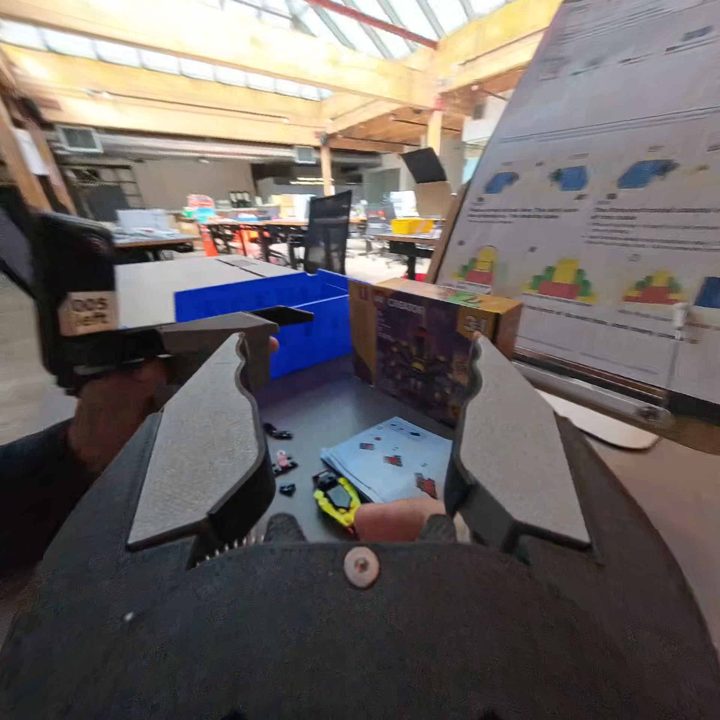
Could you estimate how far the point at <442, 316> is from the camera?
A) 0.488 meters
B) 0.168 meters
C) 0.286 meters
C
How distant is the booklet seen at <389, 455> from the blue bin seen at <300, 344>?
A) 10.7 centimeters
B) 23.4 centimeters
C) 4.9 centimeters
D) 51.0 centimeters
B
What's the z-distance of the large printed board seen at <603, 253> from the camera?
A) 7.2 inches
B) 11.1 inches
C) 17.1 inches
B
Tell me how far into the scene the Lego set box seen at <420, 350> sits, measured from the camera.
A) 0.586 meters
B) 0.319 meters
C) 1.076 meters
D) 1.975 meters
B
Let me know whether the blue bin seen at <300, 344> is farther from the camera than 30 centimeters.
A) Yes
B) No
A
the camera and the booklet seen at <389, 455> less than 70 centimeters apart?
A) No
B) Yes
B
